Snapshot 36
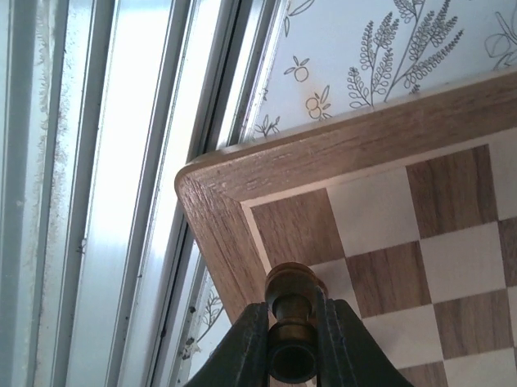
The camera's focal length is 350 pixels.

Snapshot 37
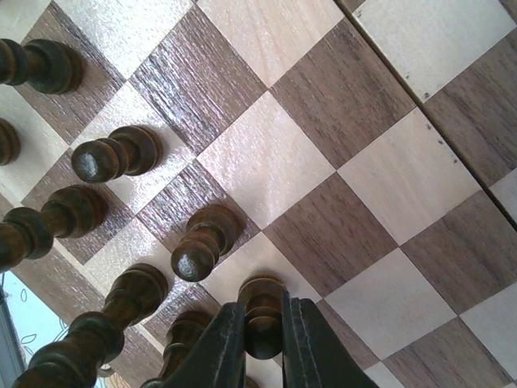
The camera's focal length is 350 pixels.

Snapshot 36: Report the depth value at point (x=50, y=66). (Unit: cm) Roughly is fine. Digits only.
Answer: 15
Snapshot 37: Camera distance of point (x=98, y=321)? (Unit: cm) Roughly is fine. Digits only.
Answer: 9
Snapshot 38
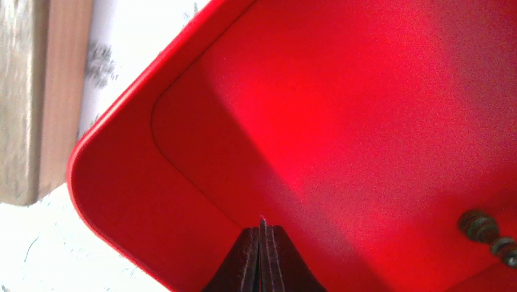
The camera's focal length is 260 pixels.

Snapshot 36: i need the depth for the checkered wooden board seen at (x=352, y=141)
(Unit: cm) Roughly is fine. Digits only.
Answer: 12
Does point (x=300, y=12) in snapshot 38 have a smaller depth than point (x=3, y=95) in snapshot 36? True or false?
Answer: True
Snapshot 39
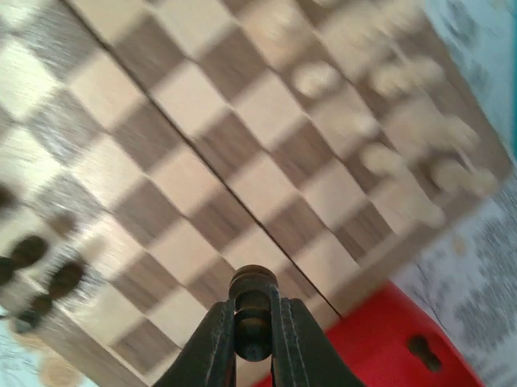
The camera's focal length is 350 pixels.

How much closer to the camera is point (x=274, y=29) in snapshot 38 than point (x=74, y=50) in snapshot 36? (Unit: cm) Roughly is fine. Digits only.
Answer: 5
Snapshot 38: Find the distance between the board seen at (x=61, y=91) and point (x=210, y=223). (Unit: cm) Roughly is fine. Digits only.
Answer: 8
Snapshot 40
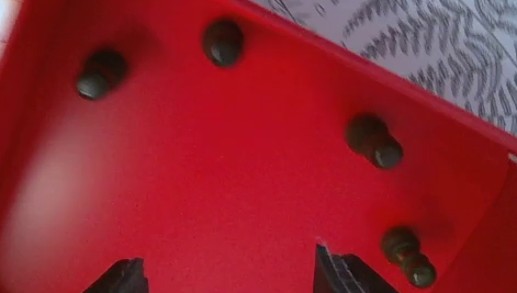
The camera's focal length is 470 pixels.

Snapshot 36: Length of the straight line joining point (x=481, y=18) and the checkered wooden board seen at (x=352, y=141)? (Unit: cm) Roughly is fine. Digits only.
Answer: 7
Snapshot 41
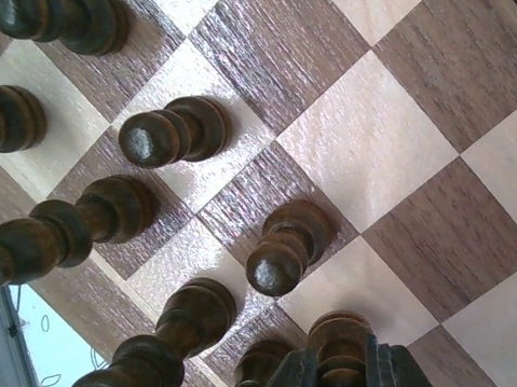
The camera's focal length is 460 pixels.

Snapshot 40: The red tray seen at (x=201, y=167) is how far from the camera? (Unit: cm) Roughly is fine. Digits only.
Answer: 18
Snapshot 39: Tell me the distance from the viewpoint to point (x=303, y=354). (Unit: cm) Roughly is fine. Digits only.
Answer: 6
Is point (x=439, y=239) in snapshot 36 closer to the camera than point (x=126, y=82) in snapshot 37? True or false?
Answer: False
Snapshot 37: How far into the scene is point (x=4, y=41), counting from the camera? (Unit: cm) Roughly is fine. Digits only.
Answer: 9
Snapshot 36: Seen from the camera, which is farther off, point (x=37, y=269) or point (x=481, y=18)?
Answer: point (x=37, y=269)
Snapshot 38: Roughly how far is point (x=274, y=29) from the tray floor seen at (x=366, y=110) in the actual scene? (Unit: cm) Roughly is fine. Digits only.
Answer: 5
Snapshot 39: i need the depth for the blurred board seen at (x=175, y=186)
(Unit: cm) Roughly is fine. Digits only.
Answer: 19
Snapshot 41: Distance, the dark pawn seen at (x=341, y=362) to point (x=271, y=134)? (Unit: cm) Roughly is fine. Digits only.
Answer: 6
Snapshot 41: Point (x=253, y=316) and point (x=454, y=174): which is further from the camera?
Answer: point (x=253, y=316)
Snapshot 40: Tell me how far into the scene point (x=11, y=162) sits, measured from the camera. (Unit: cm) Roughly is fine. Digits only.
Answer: 17
